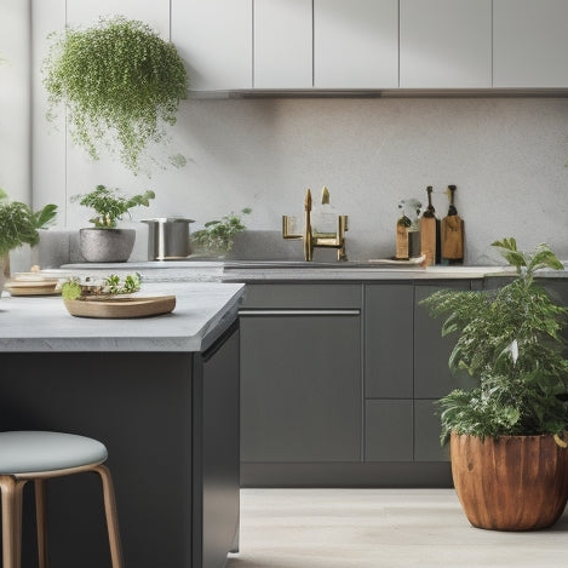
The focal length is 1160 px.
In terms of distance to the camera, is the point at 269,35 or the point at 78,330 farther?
the point at 269,35

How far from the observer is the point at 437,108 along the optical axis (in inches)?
212

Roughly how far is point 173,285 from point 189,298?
1.96 ft

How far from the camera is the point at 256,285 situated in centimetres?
478

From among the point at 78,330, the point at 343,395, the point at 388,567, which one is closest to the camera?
the point at 78,330

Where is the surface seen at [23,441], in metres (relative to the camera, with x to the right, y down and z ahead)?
(-0.61, 0.37, 2.75)

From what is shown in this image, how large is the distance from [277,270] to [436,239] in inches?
36.0

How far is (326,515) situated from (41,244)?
1.80 metres

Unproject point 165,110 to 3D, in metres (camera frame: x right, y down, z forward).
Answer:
(-0.54, -0.79, 5.29)

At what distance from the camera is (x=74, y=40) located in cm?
502

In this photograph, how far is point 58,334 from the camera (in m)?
2.80

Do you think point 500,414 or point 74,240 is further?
point 74,240

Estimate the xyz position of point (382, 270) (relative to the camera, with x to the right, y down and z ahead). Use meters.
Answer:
(0.40, -0.06, 4.77)

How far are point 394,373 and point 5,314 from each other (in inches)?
77.0

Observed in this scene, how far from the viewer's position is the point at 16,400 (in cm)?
307

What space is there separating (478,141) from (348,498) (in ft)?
5.94

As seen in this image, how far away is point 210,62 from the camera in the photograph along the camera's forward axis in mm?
5060

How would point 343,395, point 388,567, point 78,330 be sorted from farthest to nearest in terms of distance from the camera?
point 343,395
point 388,567
point 78,330

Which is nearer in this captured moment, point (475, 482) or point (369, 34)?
point (475, 482)

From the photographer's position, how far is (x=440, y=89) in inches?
199

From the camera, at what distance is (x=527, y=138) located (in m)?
5.37

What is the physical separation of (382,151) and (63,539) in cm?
284

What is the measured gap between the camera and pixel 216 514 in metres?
3.31
